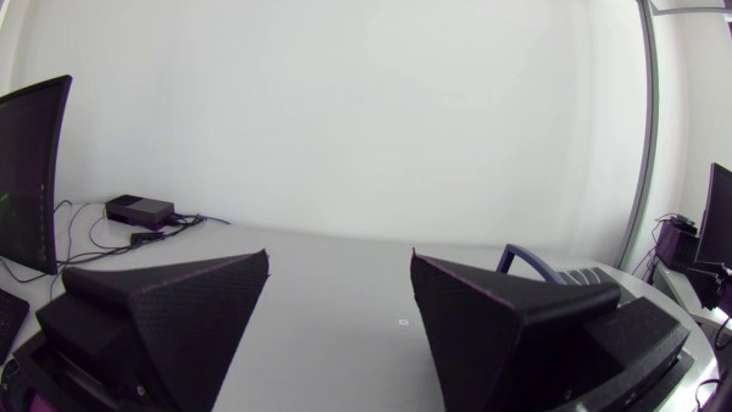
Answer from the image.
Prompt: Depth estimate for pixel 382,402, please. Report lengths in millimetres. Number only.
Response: 306

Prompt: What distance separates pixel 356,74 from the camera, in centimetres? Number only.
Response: 71.2

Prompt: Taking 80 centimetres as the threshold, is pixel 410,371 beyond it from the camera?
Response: No.

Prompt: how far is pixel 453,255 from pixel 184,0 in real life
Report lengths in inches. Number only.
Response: 48.0

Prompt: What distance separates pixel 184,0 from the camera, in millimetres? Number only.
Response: 575

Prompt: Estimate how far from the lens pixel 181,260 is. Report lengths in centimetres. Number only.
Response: 54.3

